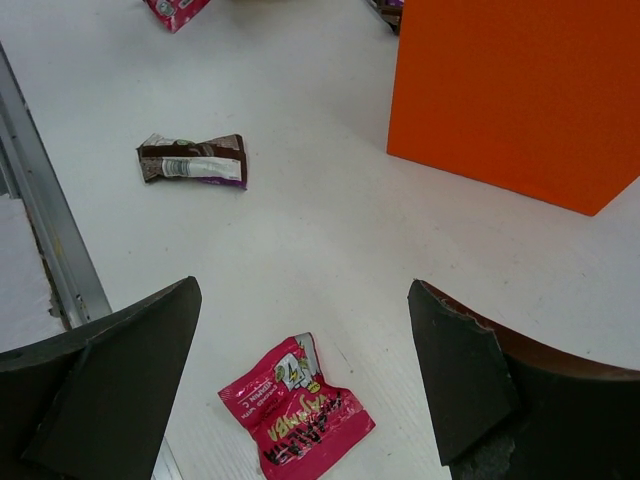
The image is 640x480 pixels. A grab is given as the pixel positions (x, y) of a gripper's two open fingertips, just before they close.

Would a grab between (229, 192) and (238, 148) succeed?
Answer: No

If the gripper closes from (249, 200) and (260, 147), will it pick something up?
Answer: No

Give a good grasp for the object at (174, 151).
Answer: [[140, 192], [178, 135]]

